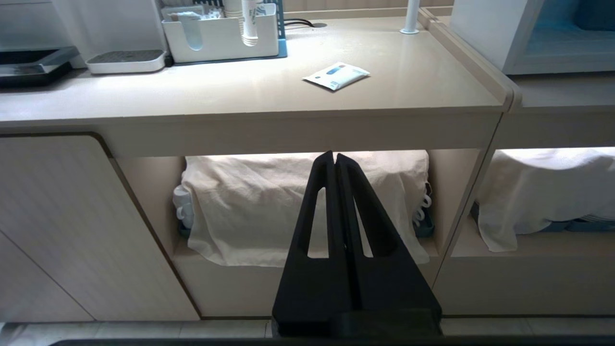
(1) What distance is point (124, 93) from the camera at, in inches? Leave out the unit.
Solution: 27.9
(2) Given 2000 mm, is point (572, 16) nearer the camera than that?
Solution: Yes
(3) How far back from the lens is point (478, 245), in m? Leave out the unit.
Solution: 0.950
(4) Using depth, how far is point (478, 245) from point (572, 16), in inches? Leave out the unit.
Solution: 25.4
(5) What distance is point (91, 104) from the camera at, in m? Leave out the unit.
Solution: 0.676
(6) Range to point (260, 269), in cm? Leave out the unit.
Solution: 95.6
